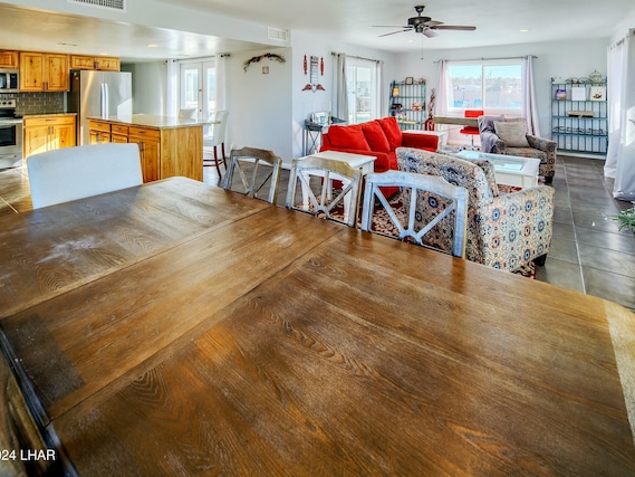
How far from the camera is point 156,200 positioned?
6.37 feet

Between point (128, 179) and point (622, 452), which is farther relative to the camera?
point (128, 179)

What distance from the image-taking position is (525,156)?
18.6ft

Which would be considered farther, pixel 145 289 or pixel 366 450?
pixel 145 289

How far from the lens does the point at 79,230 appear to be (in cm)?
157

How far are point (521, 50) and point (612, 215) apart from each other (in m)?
5.41

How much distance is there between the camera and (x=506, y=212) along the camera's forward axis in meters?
2.48

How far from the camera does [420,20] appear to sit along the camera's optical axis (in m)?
4.48

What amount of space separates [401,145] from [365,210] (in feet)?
14.4

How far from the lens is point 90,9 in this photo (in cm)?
394

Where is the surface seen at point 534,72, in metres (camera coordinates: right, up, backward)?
(4.51, 3.46, -8.01)

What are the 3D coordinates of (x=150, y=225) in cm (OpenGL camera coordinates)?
(-68, 5, -162)

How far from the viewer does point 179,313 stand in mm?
1003

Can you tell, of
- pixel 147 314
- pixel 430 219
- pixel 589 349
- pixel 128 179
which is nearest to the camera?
pixel 589 349

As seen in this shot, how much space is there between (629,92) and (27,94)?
9.46 m

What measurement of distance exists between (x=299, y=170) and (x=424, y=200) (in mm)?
1207

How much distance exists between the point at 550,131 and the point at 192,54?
739cm

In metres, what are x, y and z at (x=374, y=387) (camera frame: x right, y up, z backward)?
(0.11, -0.28, -0.74)

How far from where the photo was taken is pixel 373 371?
2.55ft

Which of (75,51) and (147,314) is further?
(75,51)

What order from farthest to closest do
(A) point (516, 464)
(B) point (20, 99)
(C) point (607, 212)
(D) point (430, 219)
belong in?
1. (B) point (20, 99)
2. (C) point (607, 212)
3. (D) point (430, 219)
4. (A) point (516, 464)

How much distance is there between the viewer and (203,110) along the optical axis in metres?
8.56

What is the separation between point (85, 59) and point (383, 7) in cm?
617
